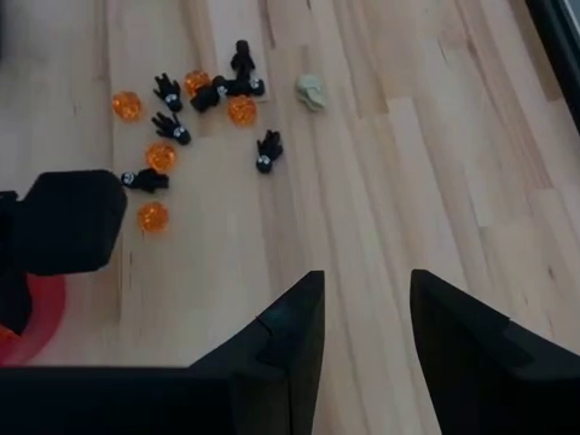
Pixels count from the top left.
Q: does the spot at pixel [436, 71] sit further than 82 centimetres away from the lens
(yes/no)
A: no
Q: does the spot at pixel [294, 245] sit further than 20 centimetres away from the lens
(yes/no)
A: yes
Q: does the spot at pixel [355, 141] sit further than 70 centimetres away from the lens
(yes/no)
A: no
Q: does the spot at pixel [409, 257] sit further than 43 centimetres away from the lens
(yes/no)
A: no
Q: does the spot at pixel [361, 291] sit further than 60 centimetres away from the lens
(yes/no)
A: no
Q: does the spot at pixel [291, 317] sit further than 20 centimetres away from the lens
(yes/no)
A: no
